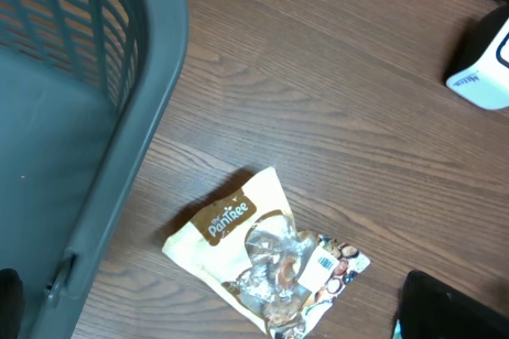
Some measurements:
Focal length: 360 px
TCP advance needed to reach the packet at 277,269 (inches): 9.8
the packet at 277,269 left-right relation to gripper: right
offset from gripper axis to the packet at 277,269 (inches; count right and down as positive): [3.2, 8.7]
